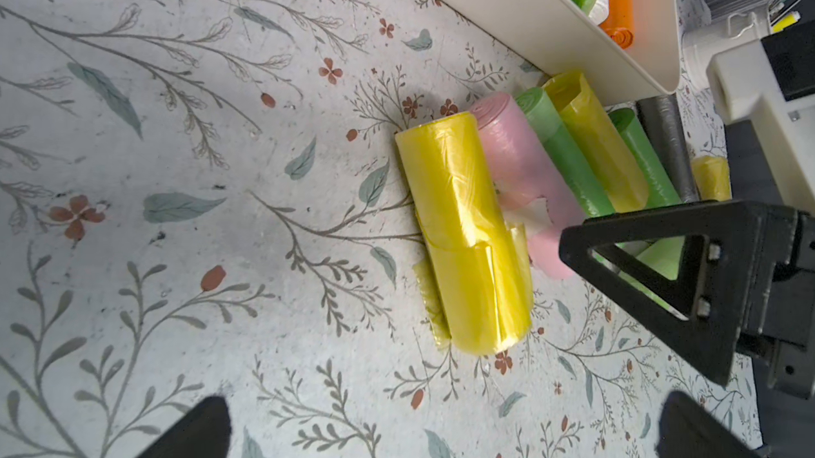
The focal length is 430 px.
The real width of the yellow roll near (478, 249) is roughly 4.8 cm.
At full length, the yellow roll near (478, 249) measures close to 12.7 cm.
Ranking the yellow roll near (478, 249) and the pink roll near (525, 174) by depth, the farther comes out as the pink roll.
